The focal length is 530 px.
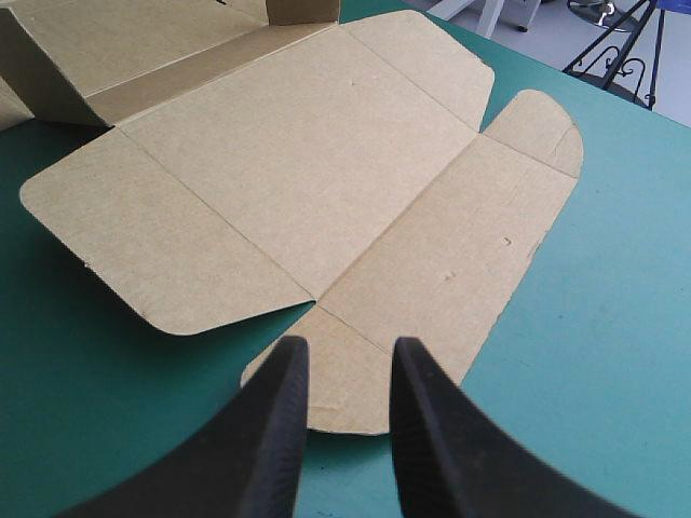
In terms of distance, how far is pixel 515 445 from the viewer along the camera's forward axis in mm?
79

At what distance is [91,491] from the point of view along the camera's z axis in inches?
9.63

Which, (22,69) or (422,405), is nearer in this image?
(422,405)

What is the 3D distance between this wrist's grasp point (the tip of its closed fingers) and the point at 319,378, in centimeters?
18.8

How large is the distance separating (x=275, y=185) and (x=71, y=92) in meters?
0.159

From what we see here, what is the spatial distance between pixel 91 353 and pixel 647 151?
54.1 centimetres

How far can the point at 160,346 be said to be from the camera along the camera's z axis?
301mm

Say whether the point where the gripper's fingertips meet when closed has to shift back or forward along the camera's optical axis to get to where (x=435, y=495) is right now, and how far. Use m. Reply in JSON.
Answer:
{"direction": "back", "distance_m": 0.048}

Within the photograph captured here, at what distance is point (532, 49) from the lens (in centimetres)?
259.6

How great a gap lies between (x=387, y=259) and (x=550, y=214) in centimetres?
16.3

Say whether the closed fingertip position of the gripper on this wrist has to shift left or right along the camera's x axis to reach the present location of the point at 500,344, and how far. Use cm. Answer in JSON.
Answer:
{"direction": "right", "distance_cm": 9.9}

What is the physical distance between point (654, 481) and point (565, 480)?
28.9 centimetres

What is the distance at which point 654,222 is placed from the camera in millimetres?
468

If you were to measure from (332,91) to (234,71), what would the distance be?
0.274 feet

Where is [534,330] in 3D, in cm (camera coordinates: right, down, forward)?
(12.7, 6.5, 35.7)

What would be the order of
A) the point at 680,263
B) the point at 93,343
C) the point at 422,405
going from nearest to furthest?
the point at 422,405 < the point at 93,343 < the point at 680,263

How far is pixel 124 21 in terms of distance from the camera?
0.553 m

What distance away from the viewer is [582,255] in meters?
0.420

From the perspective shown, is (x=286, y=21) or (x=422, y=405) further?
(x=286, y=21)

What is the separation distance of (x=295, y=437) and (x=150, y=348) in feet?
0.734

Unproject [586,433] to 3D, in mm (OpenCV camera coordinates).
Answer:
(140, 115, 311)

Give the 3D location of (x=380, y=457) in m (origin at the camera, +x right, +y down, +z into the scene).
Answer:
(0.019, 0.117, 0.280)

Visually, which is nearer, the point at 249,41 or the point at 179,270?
the point at 179,270

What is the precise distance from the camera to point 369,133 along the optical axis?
1.486 feet

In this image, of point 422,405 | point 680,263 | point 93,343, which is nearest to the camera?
point 422,405

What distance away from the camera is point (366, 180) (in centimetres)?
42.0

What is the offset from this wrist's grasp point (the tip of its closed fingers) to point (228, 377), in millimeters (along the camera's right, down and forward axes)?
(-65, 47, 173)
